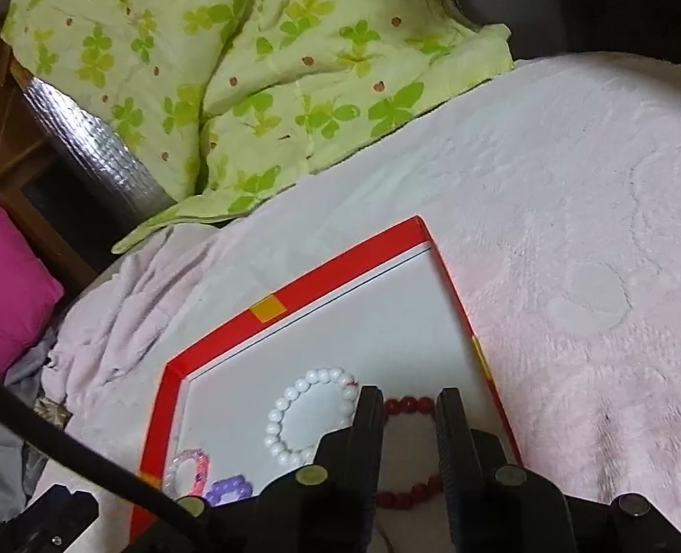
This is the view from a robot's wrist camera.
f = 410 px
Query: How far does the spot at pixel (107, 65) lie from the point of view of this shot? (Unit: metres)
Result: It's 0.718 metres away.
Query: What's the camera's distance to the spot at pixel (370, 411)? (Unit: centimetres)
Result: About 10.7 centimetres.
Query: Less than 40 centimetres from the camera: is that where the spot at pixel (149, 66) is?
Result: No
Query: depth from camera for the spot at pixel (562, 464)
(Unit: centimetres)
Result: Around 14.4 centimetres.
